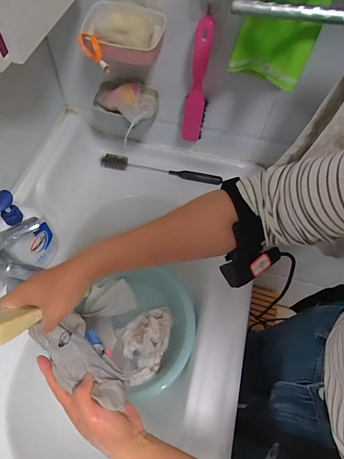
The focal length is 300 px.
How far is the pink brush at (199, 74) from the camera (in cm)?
56.9
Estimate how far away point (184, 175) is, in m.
0.712
